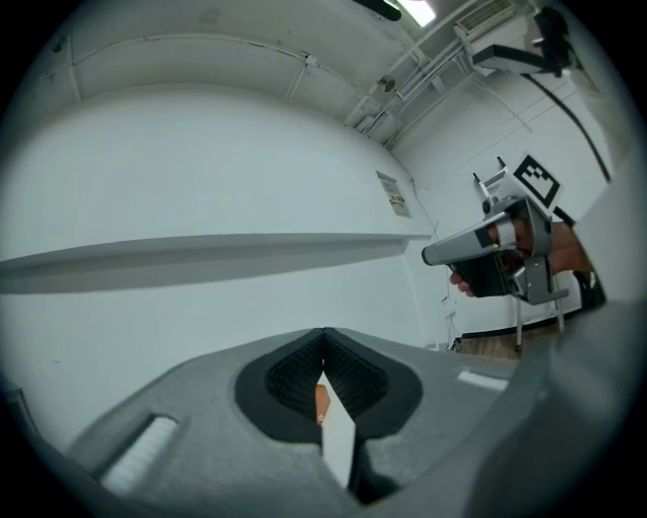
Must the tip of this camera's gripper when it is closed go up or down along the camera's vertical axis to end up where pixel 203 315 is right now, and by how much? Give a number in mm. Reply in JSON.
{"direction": "down", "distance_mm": 193}

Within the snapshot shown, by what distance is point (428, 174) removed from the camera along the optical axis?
161.2 cm

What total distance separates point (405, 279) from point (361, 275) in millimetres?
573

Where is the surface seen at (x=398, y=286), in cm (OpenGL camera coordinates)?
(64.3, -24.9, -123.1)

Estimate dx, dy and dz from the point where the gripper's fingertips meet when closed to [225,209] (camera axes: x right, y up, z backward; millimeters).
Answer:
(-421, 256, -451)

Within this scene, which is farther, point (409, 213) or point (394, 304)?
point (409, 213)

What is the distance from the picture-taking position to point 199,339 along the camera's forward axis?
492 millimetres

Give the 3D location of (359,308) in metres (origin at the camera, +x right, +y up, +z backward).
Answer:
(0.228, -0.327, -0.954)

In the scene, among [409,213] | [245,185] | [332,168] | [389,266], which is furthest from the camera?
[409,213]

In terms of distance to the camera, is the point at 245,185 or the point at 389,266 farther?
the point at 389,266

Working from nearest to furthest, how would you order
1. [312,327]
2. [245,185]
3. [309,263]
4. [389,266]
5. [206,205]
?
1. [206,205]
2. [245,185]
3. [312,327]
4. [309,263]
5. [389,266]

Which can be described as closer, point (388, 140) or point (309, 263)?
point (309, 263)

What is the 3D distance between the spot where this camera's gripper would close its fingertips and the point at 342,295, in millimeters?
835

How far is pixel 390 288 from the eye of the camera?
1169 mm

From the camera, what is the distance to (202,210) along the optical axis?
50.9 cm

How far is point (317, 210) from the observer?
809 mm

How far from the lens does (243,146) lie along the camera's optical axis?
69.5cm

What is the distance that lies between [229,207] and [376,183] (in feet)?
3.993

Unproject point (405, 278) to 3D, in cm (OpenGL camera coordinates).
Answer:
(76.4, -19.4, -132.4)

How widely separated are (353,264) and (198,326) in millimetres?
941

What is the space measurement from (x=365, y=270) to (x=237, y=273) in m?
0.827

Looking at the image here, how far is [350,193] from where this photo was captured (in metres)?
1.013

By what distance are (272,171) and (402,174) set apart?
1.851 metres

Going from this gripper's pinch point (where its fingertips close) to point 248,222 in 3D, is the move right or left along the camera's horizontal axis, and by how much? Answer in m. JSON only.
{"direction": "left", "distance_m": 0.331}

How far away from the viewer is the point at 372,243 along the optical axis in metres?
1.223

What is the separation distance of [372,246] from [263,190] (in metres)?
0.902

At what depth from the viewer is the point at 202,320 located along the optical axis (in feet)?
1.723
